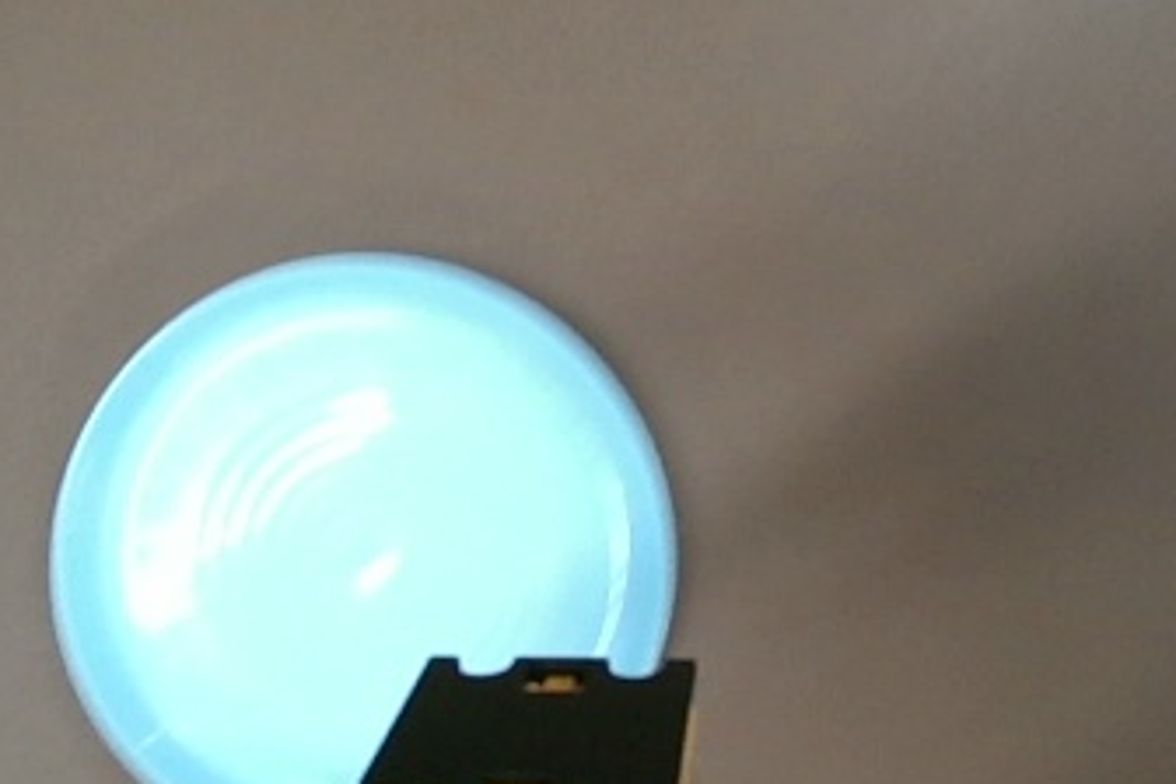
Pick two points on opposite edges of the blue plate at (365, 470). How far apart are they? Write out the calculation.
True size ~ 18.8 cm
Edges: (81, 702), (607, 369)
Size in the image = sqrt((607 - 81)**2 + (702 - 369)**2) = 623 px
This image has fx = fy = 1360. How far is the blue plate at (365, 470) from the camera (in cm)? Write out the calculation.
Depth = focal length * true size / size in the image = 1360 * 18.8 / 623 = 41.0 cm
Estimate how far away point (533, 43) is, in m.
0.418
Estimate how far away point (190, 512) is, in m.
0.414
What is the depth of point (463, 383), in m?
0.416
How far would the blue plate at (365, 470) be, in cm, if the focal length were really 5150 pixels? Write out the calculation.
Depth = focal length * true size / size in the image = 5150 * 18.8 / 623 = 155.4 cm
